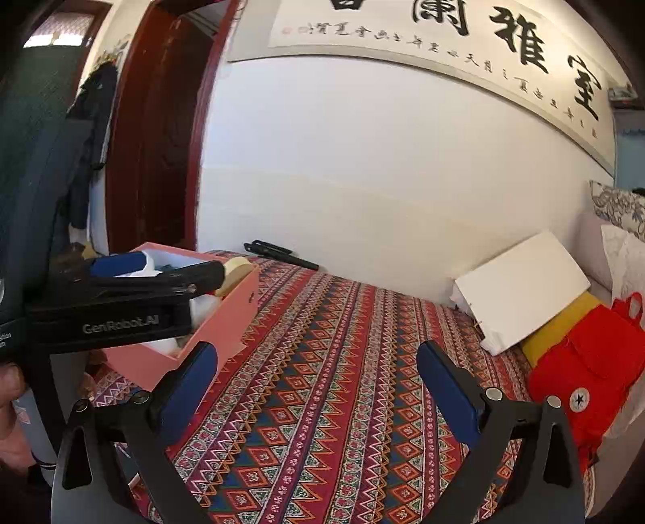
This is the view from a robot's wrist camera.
Q1. Estimate the camera's range to pixel (423, 464).
A1. Roughly 0.293 m from the viewpoint.

Q2. How far does the camera sit from pixel (479, 111)?
A2. Depth: 0.611 m.

Q3. Which of these two is further from the camera: pixel (240, 467), pixel (503, 177)?
A3. Pixel (503, 177) is farther.

Q4. Please tell me whether pixel (280, 188) or pixel (109, 234) is farther from the camera.
A4. That would be pixel (109, 234).

Q5. Could you estimate how far pixel (409, 285) is from the camera?
A5. Depth: 0.935 m.

Q6. Work out how far pixel (423, 464) is from pixel (280, 188).
A6. My estimate is 0.971 m.

